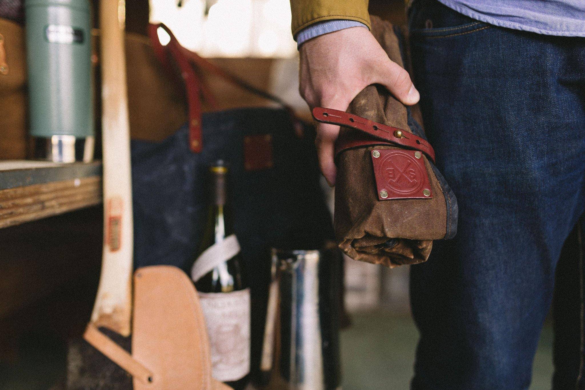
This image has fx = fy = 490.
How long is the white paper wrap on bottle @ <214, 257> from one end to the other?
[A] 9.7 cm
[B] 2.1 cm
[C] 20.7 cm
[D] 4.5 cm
A
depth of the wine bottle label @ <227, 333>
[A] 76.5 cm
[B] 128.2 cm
A
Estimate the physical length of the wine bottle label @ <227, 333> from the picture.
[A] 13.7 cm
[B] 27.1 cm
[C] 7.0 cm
A
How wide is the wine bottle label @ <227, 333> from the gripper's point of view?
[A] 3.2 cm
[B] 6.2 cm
B
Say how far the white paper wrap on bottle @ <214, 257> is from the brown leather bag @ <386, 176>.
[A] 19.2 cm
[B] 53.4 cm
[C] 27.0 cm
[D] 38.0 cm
D
